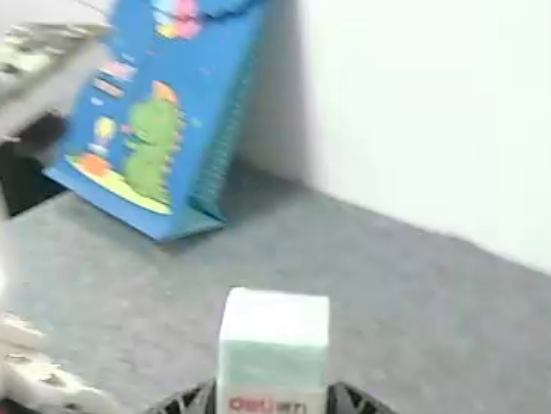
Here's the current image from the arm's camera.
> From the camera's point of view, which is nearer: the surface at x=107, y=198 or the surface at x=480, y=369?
surface at x=480, y=369
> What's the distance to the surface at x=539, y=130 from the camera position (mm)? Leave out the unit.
509
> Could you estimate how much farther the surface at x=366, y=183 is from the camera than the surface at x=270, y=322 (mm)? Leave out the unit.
545
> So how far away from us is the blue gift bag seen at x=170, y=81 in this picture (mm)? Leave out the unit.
641
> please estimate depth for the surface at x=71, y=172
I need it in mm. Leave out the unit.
706
